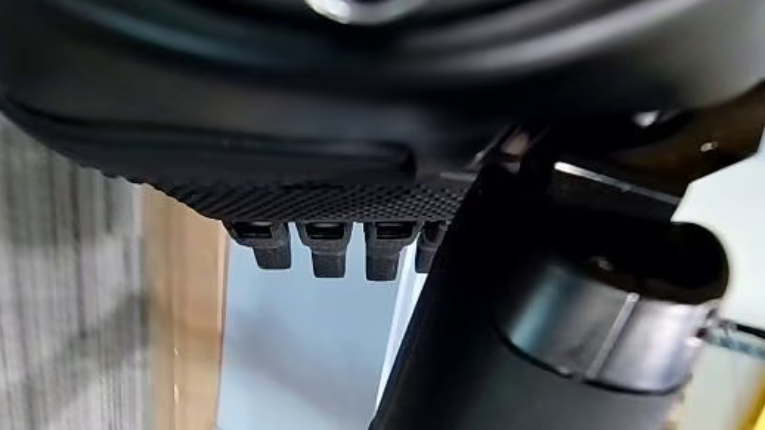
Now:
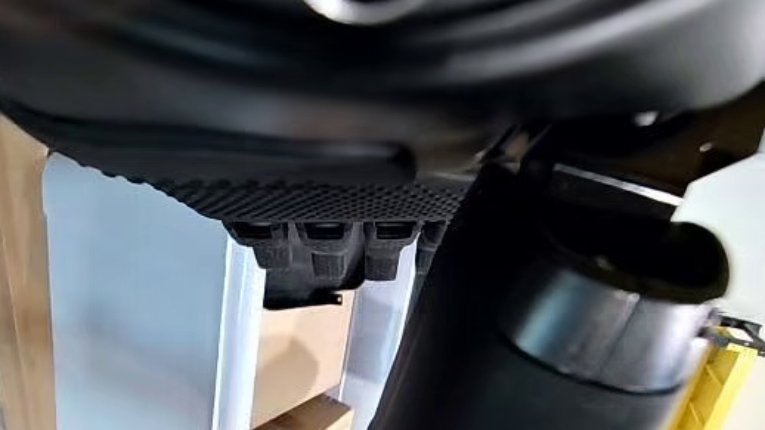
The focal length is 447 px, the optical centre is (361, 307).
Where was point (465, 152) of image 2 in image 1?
on the gripper
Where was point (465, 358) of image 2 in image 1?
on the gripper
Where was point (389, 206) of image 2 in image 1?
on the gripper
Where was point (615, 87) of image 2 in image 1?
on the gripper
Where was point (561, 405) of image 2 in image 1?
on the gripper
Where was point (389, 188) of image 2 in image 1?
on the gripper
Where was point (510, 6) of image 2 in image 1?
on the gripper
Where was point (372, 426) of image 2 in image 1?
on the gripper
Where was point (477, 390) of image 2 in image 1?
on the gripper
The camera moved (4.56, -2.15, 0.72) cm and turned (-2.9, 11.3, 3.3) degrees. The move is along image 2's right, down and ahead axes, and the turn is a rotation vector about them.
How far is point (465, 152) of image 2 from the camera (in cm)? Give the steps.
Same point in image 1: it moves with the camera, so can't triangulate
Depth: about 6.5 cm
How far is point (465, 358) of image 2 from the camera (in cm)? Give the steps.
Same point in image 1: it moves with the camera, so can't triangulate
Depth: about 6.9 cm
